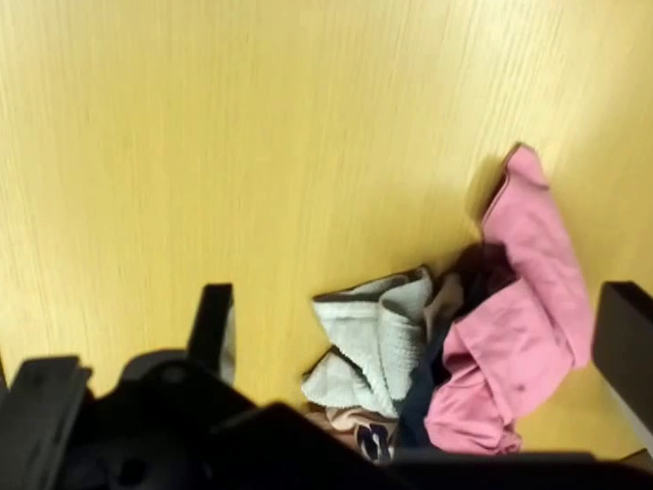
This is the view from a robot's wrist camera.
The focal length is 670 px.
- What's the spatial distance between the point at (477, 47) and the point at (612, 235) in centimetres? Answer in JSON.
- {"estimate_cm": 24.0}
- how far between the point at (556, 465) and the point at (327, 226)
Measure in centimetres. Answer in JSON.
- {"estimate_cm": 49.4}
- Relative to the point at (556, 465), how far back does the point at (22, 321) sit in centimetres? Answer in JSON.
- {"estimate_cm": 49.7}
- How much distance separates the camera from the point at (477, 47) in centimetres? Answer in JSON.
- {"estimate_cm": 51.9}
